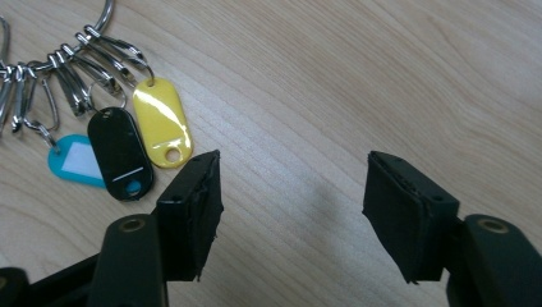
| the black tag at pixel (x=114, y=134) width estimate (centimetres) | 2.1 |
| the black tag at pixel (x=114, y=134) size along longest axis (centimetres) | 4.7 |
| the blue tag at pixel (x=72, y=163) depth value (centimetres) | 12.8 |
